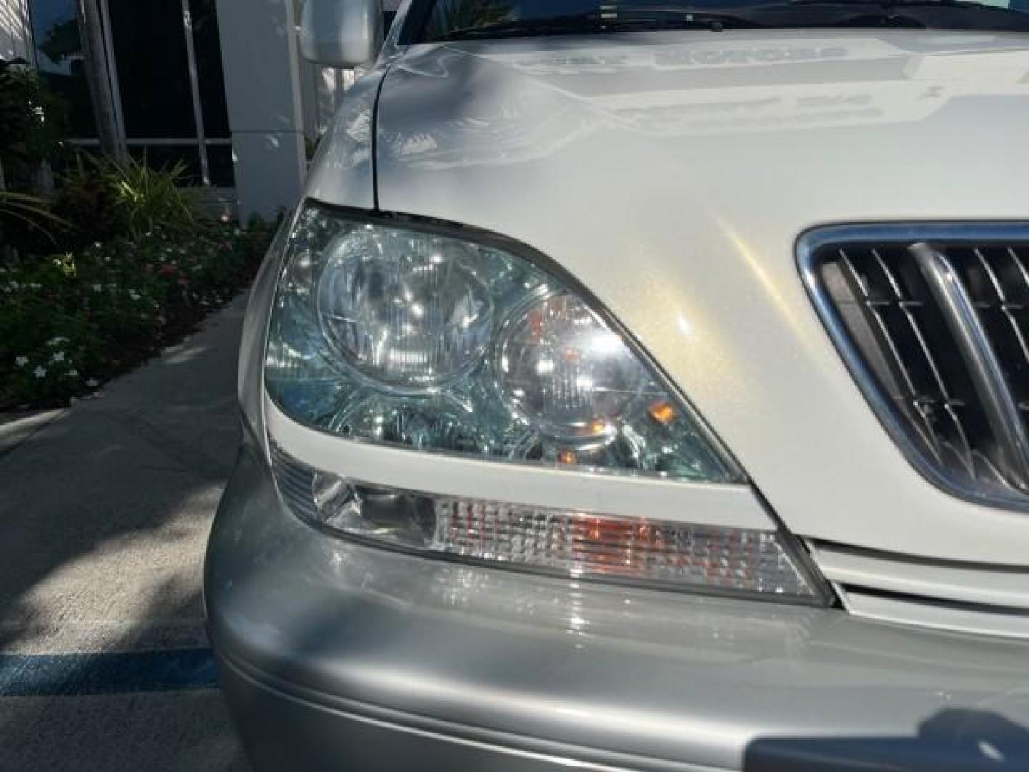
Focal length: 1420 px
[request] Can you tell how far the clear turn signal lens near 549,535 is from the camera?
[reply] About 4.0 ft.
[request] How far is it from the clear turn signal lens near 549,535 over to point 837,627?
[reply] About 0.8 ft.
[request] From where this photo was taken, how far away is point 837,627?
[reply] About 3.9 ft.
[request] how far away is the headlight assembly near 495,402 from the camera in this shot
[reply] About 4.0 ft.
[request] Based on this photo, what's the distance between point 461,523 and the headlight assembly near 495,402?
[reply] About 0.4 ft.
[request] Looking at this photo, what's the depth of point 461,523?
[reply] About 4.0 ft.
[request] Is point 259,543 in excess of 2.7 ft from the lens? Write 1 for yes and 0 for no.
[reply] 1
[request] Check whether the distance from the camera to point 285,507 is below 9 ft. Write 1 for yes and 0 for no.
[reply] 1
